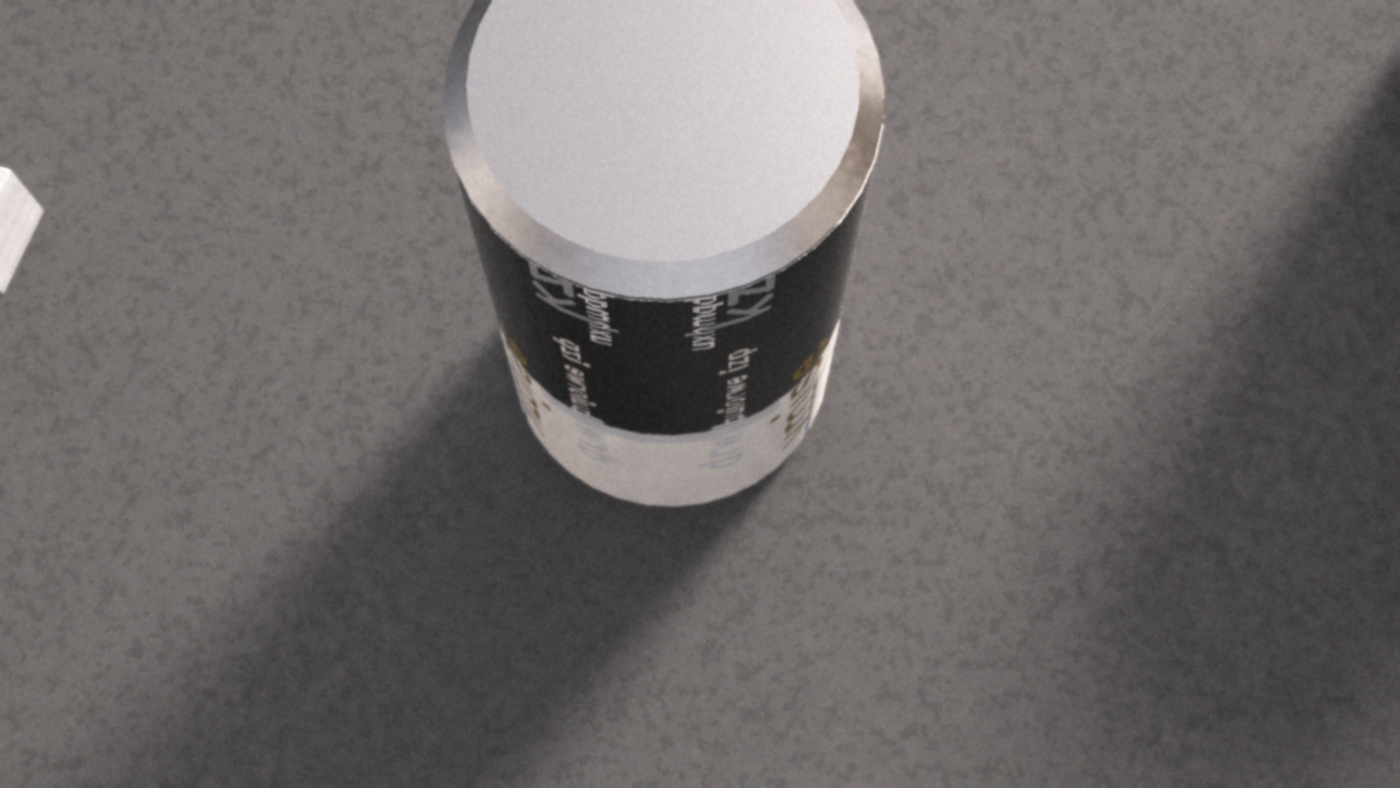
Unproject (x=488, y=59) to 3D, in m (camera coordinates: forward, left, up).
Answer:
(0.262, 0.031, 0.049)

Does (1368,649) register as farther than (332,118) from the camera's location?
No

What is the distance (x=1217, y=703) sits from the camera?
35.3 centimetres

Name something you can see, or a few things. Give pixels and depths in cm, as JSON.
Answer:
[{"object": "can", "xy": [666, 222], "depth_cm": 25.3}]

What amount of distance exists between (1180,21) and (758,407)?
0.16 meters

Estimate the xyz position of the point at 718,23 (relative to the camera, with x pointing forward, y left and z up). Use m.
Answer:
(0.264, -0.003, 0.055)

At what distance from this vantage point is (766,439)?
337mm

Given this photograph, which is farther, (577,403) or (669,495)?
(669,495)

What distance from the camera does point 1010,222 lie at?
1.270 feet

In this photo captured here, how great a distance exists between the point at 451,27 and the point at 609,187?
16.2cm

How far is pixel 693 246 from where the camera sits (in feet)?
0.83

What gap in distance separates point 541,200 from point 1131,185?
0.594ft

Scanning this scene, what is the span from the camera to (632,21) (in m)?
0.26

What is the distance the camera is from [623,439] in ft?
1.05

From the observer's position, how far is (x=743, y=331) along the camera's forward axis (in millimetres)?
273

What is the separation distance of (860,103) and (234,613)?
17.6 centimetres

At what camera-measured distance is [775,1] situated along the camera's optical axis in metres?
0.27
